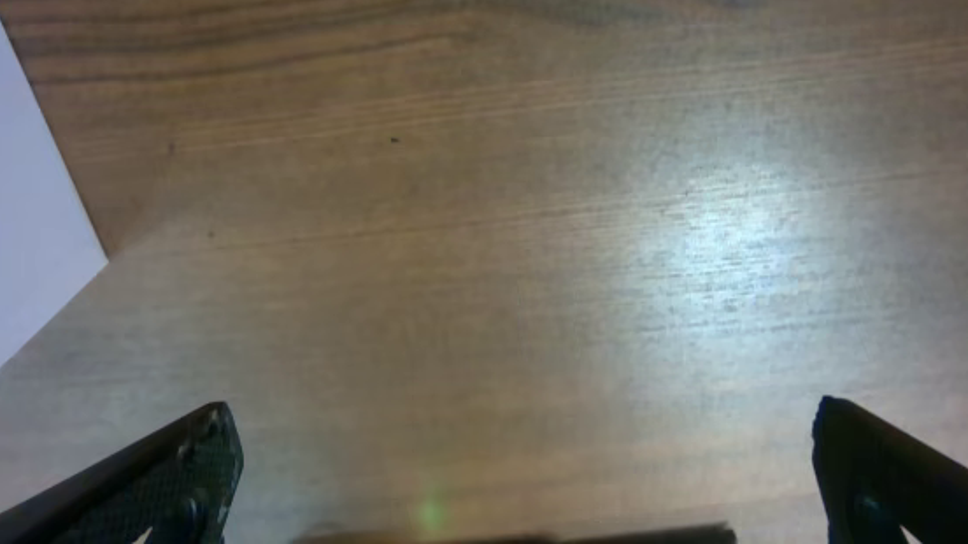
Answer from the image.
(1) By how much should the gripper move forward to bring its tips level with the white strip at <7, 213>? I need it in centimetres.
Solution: 10.1
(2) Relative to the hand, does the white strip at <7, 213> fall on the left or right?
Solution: left
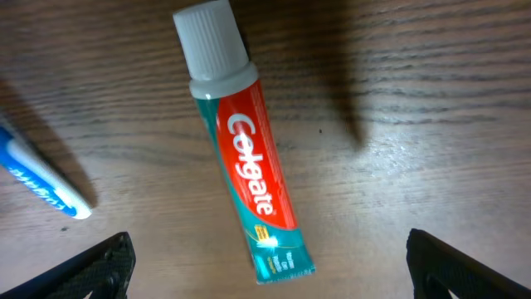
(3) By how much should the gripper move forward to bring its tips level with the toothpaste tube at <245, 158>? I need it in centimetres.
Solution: 0.9
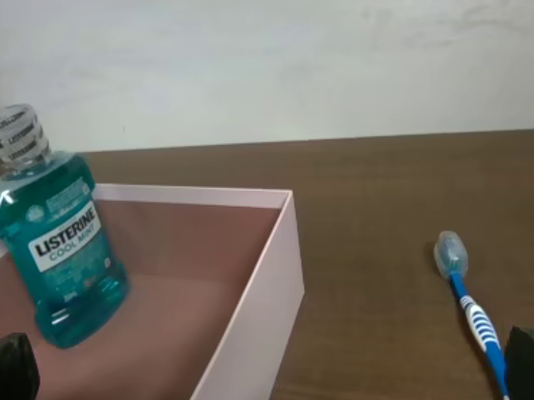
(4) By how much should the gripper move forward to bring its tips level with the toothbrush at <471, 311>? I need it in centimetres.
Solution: 17.7
